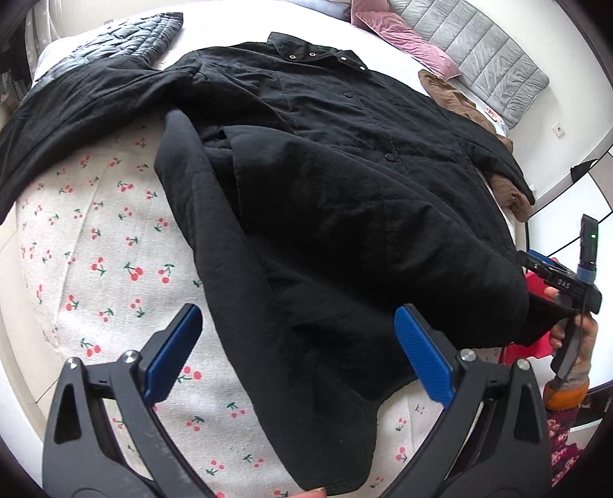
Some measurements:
Quick one: depth of the point at (227, 387)? Roughly is fine. Write numbers in words.
fourteen centimetres

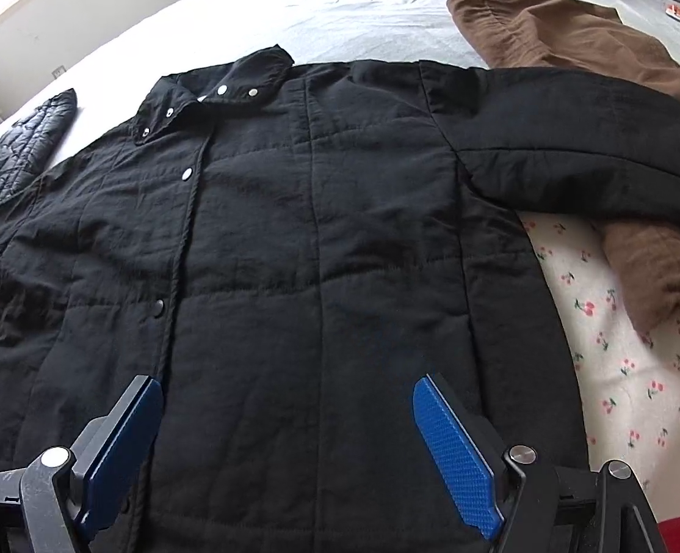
Quick one: depth of the point at (1, 307)? Roughly is fine. Write numbers in words.
thirty-two centimetres

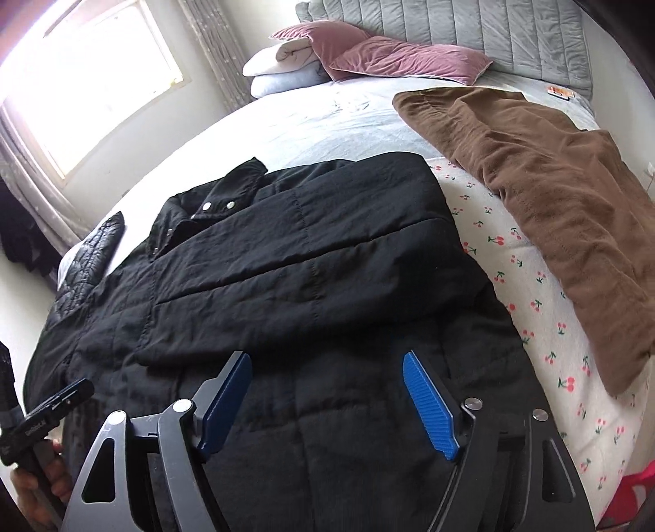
Quick one: depth of the point at (188, 269)? Roughly is fine. Write numbers in words.
twenty-seven centimetres

